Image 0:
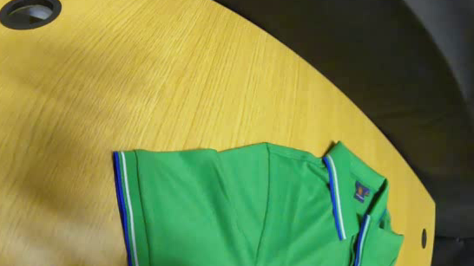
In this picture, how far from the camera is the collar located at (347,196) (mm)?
356mm
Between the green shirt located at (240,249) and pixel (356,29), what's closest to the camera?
the green shirt located at (240,249)
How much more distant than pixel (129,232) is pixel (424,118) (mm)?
266mm
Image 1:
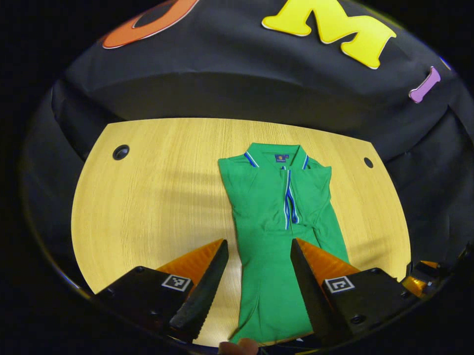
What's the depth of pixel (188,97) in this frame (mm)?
326mm
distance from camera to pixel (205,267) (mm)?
97mm
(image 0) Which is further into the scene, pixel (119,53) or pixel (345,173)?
pixel (345,173)
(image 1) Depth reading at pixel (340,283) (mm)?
53mm
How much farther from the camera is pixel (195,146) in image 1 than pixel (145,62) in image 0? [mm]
119mm
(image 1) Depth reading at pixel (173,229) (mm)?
287mm
